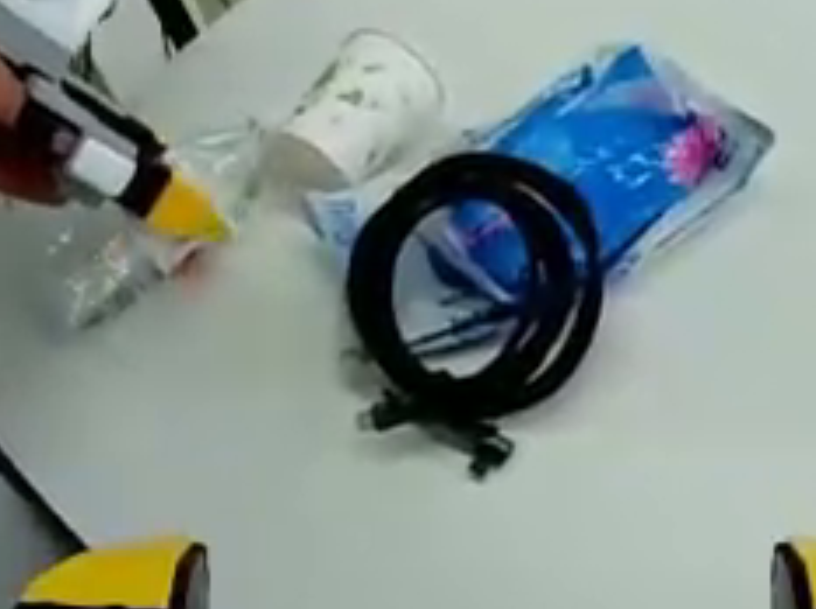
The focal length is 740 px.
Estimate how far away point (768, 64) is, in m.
0.406
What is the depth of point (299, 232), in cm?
40.6
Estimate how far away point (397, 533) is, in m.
0.261
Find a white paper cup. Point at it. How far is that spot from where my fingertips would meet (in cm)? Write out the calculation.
Where the fingertips would meet: pixel (529, 522), depth ≈ 12.8 cm
White paper cup: pixel (376, 103), depth ≈ 39.3 cm
Forward = object depth - fingertip depth = 39.3 - 12.8 = 26.5 cm
Right of the fingertips ≈ -6.1 cm
Down from the fingertips ≈ -11.8 cm
Total distance = sqrt(forward^2 + right^2 + down^2) = sqrt(26.5^2 + (-6.1)^2 + (-11.8)^2) = 29.6 cm
